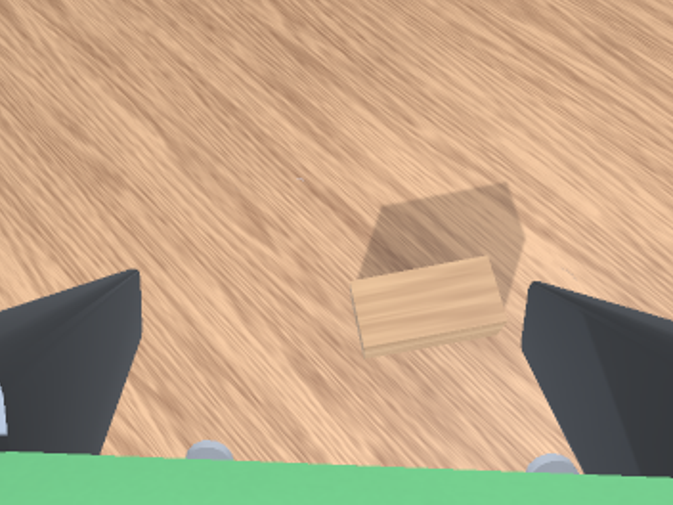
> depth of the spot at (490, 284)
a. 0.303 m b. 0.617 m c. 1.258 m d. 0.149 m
a. 0.303 m
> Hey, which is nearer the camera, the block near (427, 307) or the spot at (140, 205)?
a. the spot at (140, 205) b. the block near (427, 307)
b. the block near (427, 307)
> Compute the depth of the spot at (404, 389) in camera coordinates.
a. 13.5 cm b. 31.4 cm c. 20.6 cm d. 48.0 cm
b. 31.4 cm
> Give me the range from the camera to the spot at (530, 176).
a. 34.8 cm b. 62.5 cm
a. 34.8 cm
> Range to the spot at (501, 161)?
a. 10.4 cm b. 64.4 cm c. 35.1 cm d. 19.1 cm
c. 35.1 cm
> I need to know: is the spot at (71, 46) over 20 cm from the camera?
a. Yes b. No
a. Yes
